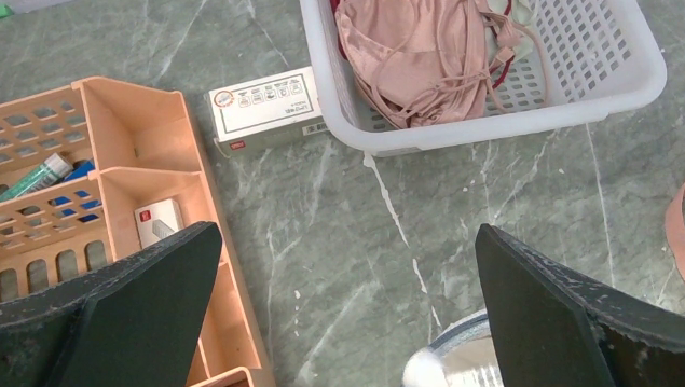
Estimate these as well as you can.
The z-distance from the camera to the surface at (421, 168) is 42 centimetres.
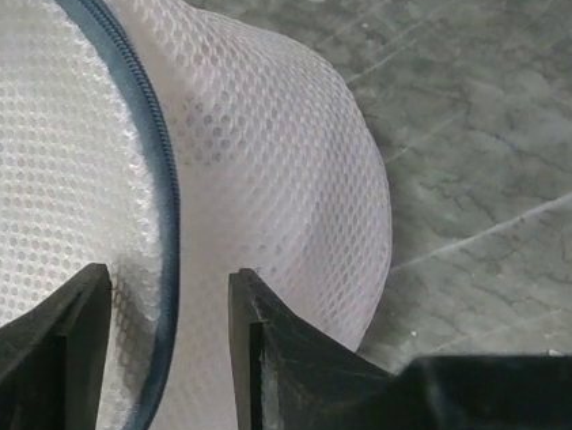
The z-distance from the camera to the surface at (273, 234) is 16 centimetres.
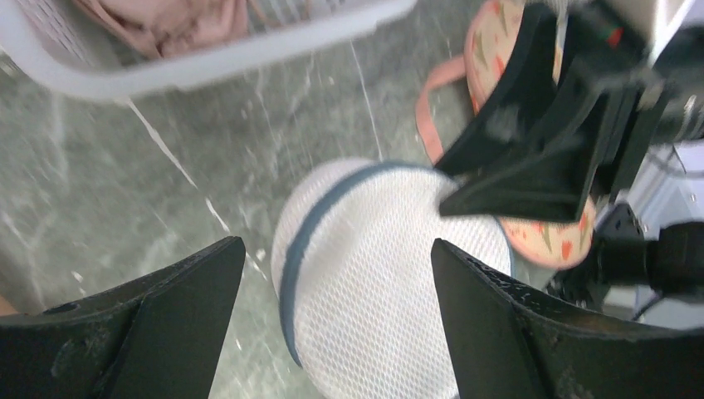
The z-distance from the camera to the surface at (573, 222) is 21 centimetres.
